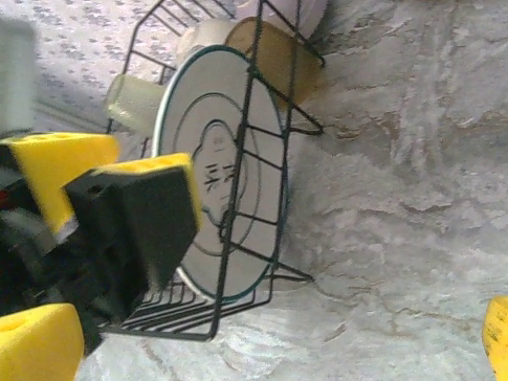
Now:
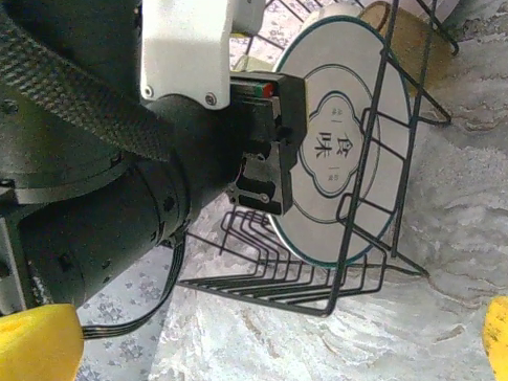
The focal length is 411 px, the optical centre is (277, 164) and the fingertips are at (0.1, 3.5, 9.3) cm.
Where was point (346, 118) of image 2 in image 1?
[227, 144]
